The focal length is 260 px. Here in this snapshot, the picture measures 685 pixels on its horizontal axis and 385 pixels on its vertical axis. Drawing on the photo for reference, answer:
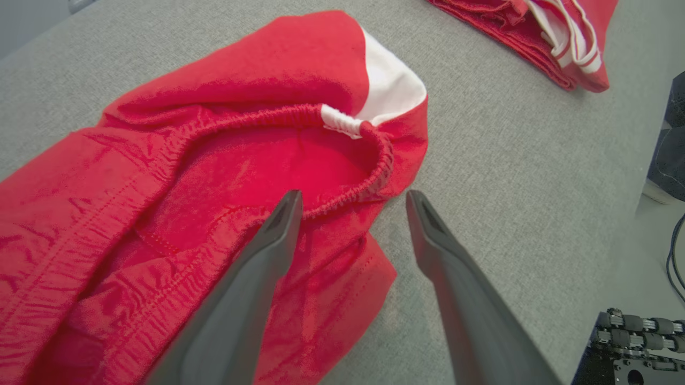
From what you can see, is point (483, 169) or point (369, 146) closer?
point (369, 146)

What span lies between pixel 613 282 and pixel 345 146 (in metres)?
0.209

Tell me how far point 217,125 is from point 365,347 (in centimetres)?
13.2

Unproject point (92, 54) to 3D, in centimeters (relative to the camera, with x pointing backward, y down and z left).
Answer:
(-18.5, -9.7, 18.7)

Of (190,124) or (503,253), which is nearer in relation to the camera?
(190,124)

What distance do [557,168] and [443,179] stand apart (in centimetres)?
9.3

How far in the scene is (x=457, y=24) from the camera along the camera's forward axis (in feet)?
0.705

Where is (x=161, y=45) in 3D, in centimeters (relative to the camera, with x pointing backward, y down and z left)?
(-18.7, -10.3, 13.4)

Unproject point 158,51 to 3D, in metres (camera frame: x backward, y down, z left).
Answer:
(-0.185, -0.097, 0.134)

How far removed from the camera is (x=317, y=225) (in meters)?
0.128

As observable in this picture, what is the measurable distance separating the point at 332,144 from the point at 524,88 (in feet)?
0.553

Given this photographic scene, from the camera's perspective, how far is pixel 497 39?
0.702ft

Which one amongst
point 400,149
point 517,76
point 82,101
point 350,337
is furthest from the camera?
point 517,76

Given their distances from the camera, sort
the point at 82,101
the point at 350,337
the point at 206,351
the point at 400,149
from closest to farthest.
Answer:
the point at 206,351
the point at 350,337
the point at 400,149
the point at 82,101

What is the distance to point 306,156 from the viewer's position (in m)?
0.137

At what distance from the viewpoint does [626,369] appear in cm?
16.1

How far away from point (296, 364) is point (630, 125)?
0.315 metres

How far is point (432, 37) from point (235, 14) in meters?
0.157

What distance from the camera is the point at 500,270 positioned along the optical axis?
15.3 cm

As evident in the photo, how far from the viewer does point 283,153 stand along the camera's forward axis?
0.443 feet

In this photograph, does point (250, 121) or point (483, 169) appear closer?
point (250, 121)

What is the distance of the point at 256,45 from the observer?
0.125 meters

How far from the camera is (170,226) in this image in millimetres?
120
